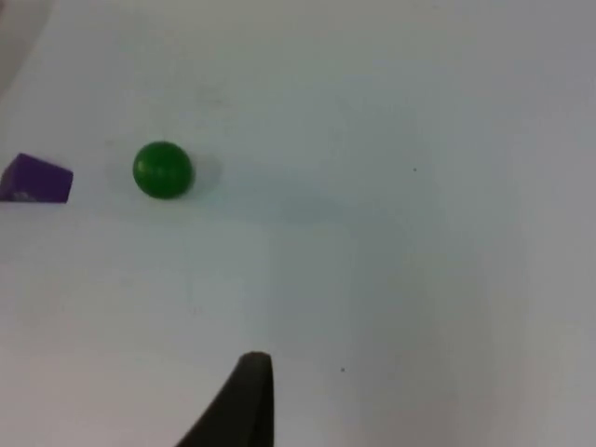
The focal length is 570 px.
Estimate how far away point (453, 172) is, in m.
0.446
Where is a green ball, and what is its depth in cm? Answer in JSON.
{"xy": [162, 168], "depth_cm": 41.9}
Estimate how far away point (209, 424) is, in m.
0.083
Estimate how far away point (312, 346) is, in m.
0.394
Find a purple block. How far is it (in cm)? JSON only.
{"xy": [32, 179], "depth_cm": 43.6}
